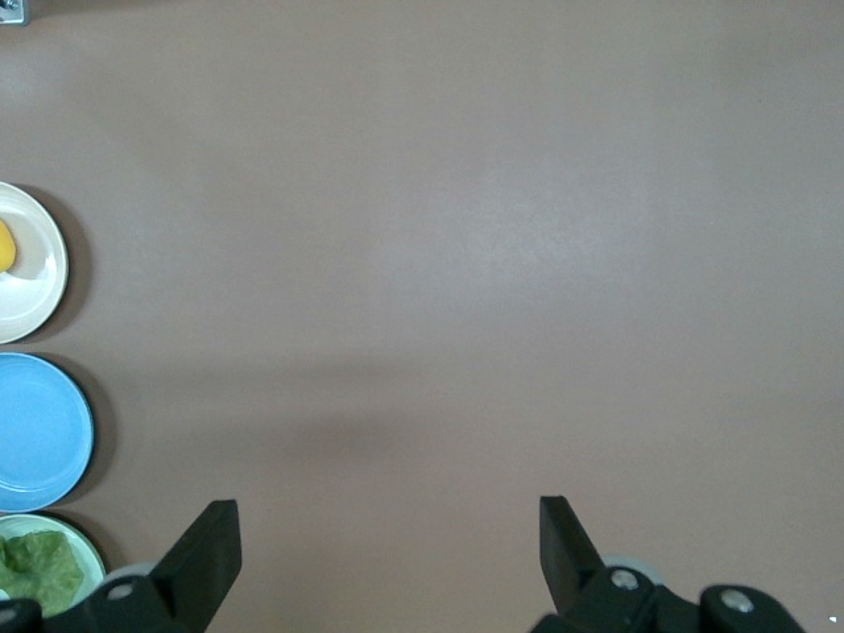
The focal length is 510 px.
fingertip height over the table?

46.1 centimetres

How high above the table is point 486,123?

0.0 centimetres

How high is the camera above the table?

62.0 centimetres

